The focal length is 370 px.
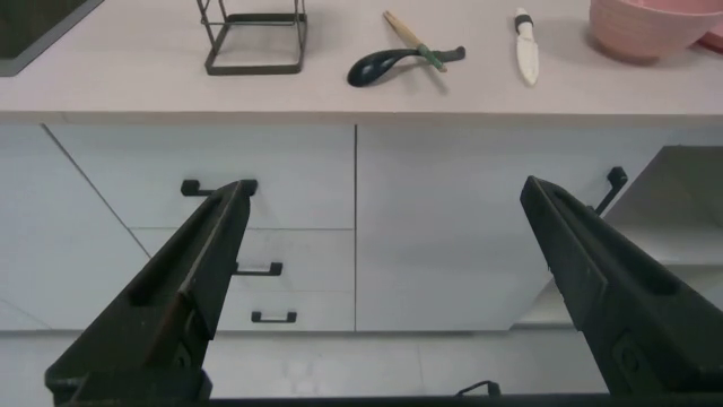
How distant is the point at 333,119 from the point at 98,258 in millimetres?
558

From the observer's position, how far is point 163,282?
0.08 m

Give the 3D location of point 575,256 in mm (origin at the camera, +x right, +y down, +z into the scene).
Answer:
(55, 13, 94)

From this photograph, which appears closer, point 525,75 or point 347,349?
point 525,75

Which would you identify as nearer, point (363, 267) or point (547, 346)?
point (363, 267)

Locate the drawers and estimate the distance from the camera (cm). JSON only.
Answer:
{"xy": [298, 164], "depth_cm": 49.2}

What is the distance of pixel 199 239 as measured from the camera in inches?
3.79

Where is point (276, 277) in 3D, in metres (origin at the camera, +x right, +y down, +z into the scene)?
(-0.167, 0.142, 0.735)

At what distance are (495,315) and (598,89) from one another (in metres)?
0.61

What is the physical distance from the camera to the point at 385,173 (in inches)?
19.94

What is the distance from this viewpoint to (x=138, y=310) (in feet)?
0.24

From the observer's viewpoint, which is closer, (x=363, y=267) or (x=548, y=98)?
(x=548, y=98)

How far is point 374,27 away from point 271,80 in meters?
0.20

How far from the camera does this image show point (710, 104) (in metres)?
0.45

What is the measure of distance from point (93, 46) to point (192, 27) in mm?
135

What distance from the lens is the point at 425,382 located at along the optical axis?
976 millimetres

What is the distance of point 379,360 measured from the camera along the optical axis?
3.311ft

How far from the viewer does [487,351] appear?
3.365ft
